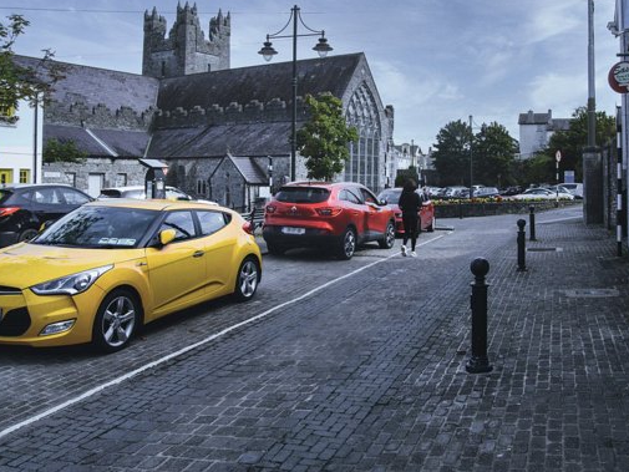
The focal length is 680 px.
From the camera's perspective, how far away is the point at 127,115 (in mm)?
65502

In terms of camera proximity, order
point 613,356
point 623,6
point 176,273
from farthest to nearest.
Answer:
1. point 623,6
2. point 176,273
3. point 613,356

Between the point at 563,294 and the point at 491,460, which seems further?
the point at 563,294

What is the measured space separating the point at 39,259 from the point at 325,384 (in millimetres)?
3365

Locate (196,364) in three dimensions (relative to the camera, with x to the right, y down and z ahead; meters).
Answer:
(-1.14, 1.24, 6.53)

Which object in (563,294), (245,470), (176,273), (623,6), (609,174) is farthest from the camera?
(609,174)

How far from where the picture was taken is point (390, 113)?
75.5 m

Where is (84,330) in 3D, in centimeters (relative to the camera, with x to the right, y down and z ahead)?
(-224, 92, 658)

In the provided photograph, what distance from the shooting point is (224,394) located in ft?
18.2

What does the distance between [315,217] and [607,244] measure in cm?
739

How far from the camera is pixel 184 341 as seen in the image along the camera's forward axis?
7.42 meters

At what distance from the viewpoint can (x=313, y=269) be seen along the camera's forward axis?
42.9ft

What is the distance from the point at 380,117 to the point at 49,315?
64856mm

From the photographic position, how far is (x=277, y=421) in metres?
4.90

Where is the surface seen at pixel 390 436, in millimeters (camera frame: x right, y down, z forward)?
(512, 1351, 4572)

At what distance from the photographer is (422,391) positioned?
5.51 meters

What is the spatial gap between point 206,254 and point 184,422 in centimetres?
388

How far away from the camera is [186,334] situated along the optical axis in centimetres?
777

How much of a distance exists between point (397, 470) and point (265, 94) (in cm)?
6447

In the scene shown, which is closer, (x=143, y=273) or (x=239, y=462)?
(x=239, y=462)

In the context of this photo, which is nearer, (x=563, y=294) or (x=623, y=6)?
(x=563, y=294)

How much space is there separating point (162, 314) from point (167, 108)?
65.7 m

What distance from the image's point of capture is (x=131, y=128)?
216 feet
